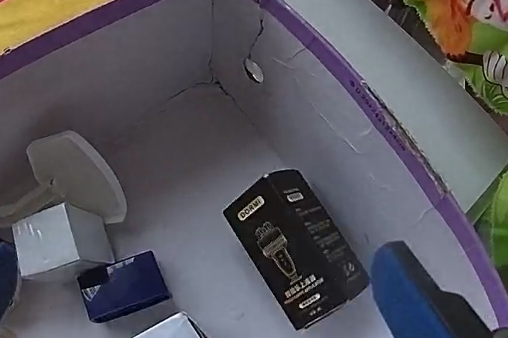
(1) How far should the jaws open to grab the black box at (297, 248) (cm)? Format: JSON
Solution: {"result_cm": 5.0}
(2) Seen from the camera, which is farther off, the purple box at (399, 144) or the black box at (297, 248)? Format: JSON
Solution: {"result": "black box"}
